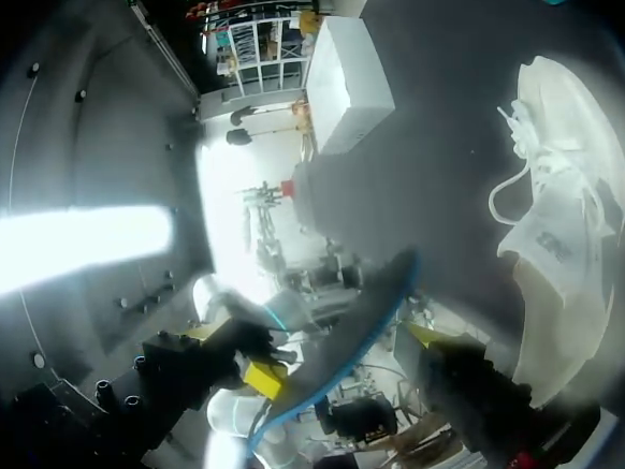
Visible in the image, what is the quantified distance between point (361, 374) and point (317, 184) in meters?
4.286

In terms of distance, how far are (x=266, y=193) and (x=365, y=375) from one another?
4.017 m

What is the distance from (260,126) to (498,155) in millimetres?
5023

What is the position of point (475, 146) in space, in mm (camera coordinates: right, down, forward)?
(215, -120, 228)

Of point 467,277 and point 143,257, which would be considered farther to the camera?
point 143,257

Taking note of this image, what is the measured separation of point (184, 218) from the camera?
417.9 cm

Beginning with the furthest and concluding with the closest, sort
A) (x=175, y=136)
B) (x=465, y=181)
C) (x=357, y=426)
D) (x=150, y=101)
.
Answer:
(x=175, y=136), (x=150, y=101), (x=357, y=426), (x=465, y=181)

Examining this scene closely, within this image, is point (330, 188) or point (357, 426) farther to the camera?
point (357, 426)

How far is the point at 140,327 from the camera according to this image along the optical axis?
2.156 m

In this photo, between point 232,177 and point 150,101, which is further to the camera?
point 232,177

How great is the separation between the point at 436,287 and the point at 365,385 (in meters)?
4.482

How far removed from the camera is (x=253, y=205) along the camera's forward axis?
1708mm

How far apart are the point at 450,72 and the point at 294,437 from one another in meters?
5.781

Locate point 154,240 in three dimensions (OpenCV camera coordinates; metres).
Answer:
(-2.634, 0.080, 3.115)

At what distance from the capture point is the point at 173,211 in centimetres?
377.8

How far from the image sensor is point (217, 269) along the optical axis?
4.540 meters

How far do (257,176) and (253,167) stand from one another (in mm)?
204

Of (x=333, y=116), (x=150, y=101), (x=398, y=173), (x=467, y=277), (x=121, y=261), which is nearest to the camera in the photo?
(x=467, y=277)

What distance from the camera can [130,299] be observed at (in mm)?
2367

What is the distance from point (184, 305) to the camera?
350.2cm

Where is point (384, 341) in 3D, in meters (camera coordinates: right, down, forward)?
(0.949, 1.404, 2.637)

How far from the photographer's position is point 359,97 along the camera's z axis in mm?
380

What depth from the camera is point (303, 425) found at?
3768 millimetres
